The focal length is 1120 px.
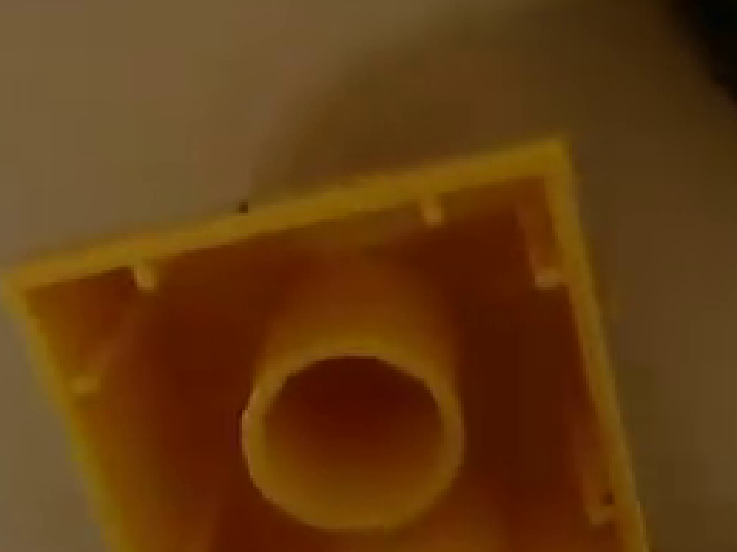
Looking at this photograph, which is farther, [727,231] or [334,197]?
[727,231]

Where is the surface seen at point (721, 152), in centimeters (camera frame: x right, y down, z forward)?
(2.7, -1.0, 8.4)

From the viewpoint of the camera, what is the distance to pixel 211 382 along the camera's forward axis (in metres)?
0.079

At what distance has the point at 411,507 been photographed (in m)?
0.070

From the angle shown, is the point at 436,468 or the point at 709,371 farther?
the point at 709,371

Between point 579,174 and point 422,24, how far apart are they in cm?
1.7

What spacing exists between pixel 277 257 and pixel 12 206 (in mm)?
27

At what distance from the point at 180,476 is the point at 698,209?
44 millimetres

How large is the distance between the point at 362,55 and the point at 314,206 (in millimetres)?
24

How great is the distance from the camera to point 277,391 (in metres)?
0.070

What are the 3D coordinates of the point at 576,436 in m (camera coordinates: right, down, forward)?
(0.014, 0.011, 0.075)

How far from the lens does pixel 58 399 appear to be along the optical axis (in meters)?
0.067

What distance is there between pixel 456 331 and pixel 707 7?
2.7cm

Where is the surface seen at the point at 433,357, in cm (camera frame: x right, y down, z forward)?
(0.4, 0.5, 6.8)

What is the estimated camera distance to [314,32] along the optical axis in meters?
0.082

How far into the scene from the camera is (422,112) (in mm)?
84

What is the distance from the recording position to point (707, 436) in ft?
0.304

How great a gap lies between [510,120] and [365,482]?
30 millimetres

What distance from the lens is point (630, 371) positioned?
91 millimetres

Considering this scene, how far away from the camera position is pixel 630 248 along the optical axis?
87 mm
